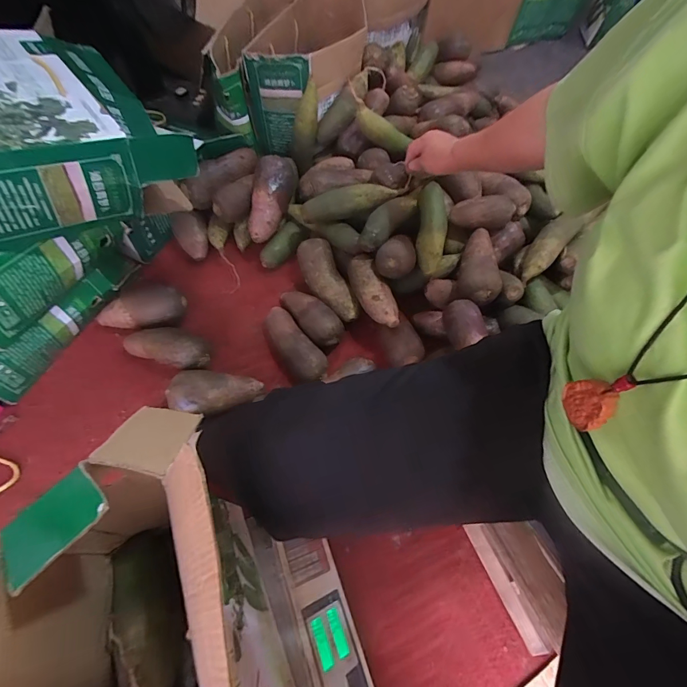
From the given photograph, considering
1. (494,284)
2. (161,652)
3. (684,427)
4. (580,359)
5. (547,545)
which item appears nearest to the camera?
(684,427)

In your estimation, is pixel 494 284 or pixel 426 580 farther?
pixel 494 284

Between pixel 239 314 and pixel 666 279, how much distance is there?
719 millimetres

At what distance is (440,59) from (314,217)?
0.817 meters

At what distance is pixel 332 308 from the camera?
0.773 metres

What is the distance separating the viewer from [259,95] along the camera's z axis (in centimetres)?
84.3

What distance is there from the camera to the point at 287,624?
474 mm

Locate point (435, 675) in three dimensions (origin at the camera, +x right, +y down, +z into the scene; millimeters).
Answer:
(131, 472, 542)

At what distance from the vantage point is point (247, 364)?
29.14 inches

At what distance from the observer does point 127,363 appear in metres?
0.731

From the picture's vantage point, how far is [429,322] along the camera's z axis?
0.769m

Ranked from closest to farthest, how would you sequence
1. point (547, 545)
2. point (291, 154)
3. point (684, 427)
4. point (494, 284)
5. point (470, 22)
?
point (684, 427)
point (547, 545)
point (494, 284)
point (291, 154)
point (470, 22)

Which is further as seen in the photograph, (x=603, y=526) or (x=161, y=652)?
(x=161, y=652)

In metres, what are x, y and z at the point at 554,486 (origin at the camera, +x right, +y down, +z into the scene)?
(0.174, 0.118, 0.314)

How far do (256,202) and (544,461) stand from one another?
27.79 inches

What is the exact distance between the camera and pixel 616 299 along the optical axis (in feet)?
0.746

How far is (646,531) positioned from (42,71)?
89.2cm

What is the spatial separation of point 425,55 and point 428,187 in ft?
2.019

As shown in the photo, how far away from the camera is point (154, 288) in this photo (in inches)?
29.73

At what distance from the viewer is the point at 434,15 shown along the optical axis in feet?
3.894

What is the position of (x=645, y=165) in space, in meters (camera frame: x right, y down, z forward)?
(0.178, -0.104, 0.224)

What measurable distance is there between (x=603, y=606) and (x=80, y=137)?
758 mm
